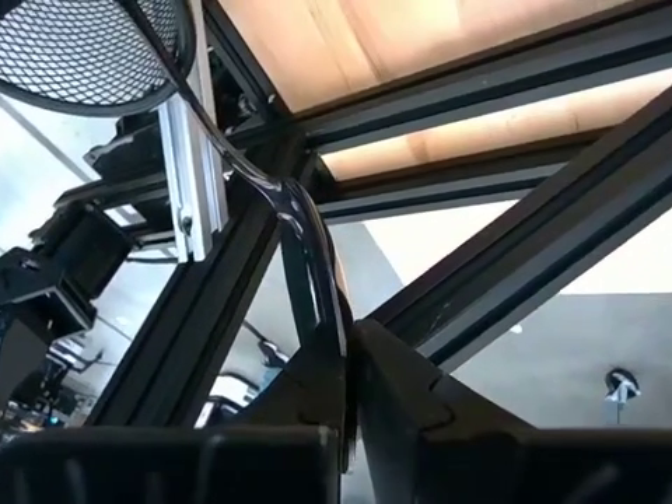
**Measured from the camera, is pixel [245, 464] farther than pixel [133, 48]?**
nope

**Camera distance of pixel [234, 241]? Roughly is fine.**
approximately 212 mm

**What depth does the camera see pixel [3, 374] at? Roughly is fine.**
approximately 333 mm

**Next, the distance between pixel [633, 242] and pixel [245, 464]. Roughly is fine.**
approximately 290 mm

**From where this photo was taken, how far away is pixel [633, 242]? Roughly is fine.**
approximately 264 mm

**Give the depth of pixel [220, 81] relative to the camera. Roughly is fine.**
approximately 233 mm

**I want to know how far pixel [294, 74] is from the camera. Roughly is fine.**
approximately 239 mm

